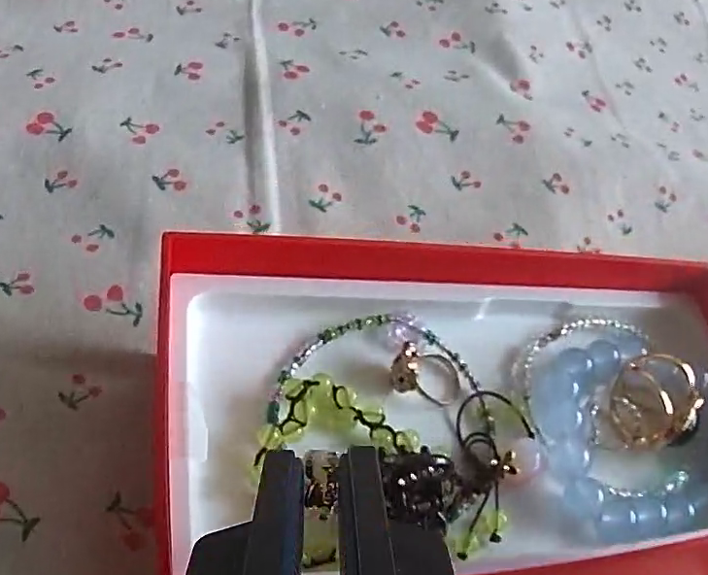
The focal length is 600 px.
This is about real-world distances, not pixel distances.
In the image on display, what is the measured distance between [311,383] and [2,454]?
0.298 feet

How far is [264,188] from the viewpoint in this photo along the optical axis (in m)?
0.26

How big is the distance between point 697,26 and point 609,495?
1.198 ft

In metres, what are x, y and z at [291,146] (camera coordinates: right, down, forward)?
(-0.024, -0.056, 0.278)

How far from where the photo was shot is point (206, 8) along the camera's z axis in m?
0.33

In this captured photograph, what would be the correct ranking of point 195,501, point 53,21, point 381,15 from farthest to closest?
point 381,15, point 53,21, point 195,501

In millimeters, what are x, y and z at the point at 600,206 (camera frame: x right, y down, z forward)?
(107, -35, 297)

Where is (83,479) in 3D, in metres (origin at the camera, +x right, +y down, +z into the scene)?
(-0.075, 0.054, 0.184)

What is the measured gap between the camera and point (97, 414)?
0.20 m

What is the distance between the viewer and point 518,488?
176 millimetres

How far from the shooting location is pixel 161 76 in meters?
0.29

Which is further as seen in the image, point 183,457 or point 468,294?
point 468,294

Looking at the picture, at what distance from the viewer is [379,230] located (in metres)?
0.27

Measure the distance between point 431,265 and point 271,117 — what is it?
11.9 cm

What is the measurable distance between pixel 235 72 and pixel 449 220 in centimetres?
11.3

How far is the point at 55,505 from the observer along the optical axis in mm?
176

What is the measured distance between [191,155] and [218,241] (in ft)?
0.31

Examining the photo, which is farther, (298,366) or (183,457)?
(298,366)

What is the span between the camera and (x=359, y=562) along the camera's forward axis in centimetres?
8.8

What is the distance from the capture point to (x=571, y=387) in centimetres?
19.6

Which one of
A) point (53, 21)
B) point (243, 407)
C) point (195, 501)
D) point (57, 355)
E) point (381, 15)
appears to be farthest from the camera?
point (381, 15)

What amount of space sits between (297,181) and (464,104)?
0.09 metres
